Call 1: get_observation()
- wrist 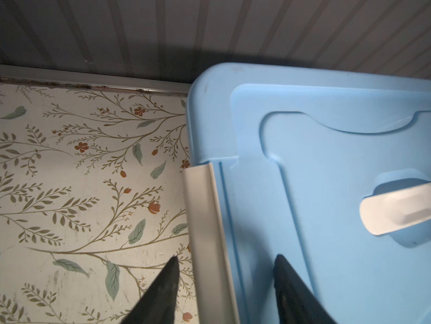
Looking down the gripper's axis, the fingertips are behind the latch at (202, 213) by 15 millimeters.
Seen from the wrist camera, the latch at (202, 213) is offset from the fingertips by 12 millimeters left.
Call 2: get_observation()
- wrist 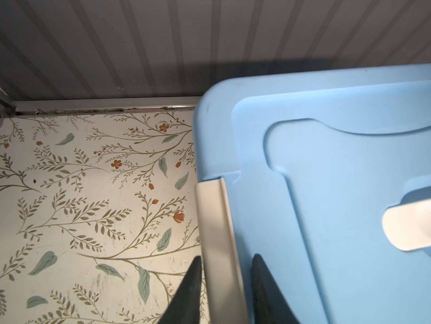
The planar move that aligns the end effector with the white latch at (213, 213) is 6 millimeters left and 19 millimeters up.
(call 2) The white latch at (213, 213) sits 100 millimeters from the camera.
